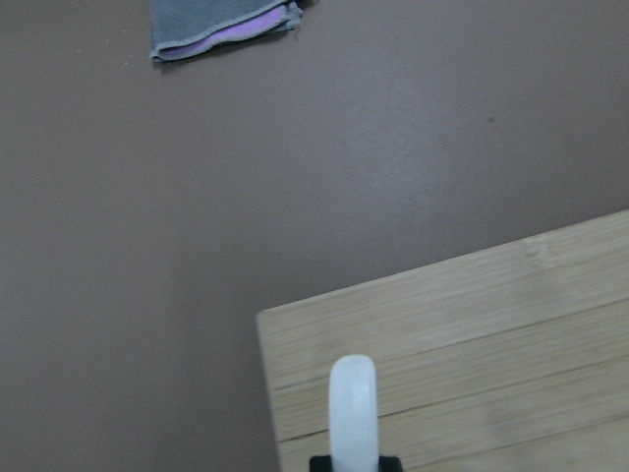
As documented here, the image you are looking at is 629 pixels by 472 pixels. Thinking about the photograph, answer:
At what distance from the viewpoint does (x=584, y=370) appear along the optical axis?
191 millimetres

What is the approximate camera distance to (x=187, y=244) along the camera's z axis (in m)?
0.284

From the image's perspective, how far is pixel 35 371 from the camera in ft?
0.876

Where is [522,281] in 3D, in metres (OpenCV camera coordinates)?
(0.097, 0.022, 0.214)

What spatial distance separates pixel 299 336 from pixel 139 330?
103 millimetres

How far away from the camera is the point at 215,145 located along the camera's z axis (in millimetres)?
315

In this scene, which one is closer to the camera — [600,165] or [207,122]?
[600,165]

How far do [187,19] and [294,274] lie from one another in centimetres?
24.0

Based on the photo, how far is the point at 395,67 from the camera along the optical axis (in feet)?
1.022

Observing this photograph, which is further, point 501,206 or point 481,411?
point 501,206

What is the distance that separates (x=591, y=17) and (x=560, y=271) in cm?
19.3

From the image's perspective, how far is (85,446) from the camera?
241mm

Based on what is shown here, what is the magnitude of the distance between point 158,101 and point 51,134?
0.090 metres

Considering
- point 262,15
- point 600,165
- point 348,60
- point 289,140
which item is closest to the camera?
point 600,165

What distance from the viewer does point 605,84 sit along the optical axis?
272mm

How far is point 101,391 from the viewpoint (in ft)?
0.829

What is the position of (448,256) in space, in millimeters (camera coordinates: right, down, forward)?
(72, 12, 245)

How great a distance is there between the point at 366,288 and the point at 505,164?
113 mm

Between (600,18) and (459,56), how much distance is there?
9.2 centimetres

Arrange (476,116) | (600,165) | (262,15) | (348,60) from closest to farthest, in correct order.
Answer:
(600,165), (476,116), (348,60), (262,15)

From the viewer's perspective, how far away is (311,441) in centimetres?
20.2

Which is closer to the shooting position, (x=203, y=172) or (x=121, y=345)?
(x=121, y=345)

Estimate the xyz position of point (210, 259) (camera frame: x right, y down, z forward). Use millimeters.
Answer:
(-64, 15, 276)
